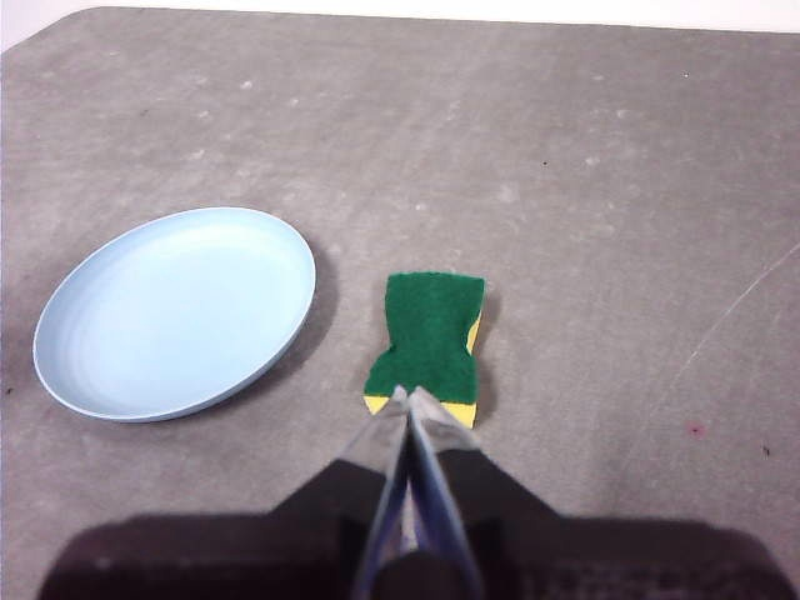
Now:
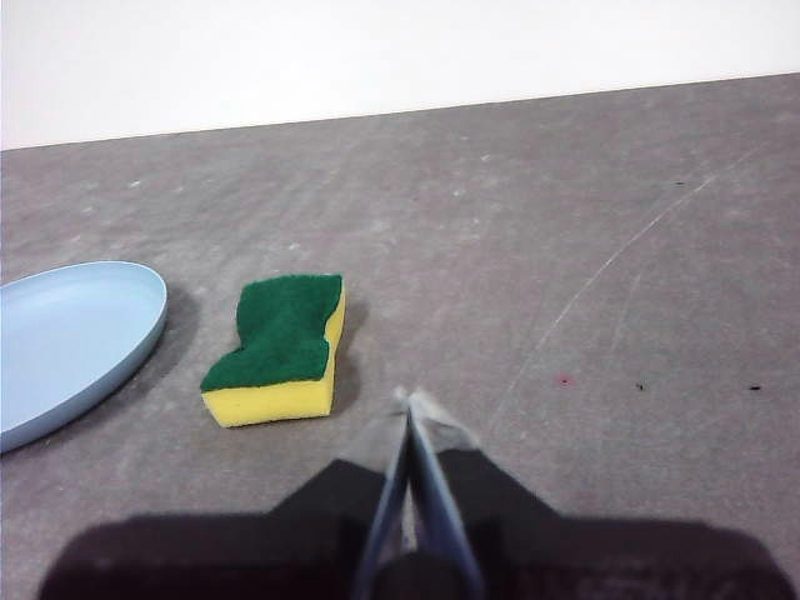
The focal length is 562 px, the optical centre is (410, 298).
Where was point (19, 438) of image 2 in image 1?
[204, 406]
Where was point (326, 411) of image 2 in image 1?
[471, 425]
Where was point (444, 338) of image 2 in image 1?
[578, 355]
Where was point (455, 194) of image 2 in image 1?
[588, 163]
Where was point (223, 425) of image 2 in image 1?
hidden
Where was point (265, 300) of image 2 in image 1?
[414, 299]
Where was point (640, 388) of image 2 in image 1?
[767, 452]
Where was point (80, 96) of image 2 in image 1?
out of view
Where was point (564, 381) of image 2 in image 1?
[694, 431]
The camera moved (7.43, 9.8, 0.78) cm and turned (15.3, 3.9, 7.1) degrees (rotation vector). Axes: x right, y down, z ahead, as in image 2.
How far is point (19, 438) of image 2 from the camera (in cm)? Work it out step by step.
Match in image 1: (204, 406)
Lens distortion: small
Without the rotation = (204, 406) rotated by (-15.3, -3.9, -7.1) degrees = (163, 612)
Shift in y = 612 - 438 = 174 px
Pixels from centre = 612 - 298 = 314 px
Depth = (focal length * move down - pixels from centre * move ahead) / shift = (562 * 9.8 - 314 * 0.78) / 174 = (5507.6 - 244.92) / 174 = 5262.68 / 174 = 30.2 cm
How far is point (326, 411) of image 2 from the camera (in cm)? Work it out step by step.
Match in image 1: (471, 425)
Lens distortion: small
Without the rotation = (471, 425) rotated by (-15.3, -3.9, -7.1) degrees = (463, 588)
Shift in y = 588 - 411 = 177 px
Pixels from centre = 588 - 298 = 290 px
Depth = (focal length * move down - pixels from centre * move ahead) / shift = (562 * 9.8 - 290 * 0.78) / 177 = (5507.6 - 226.2) / 177 = 5281.4 / 177 = 29.8 cm
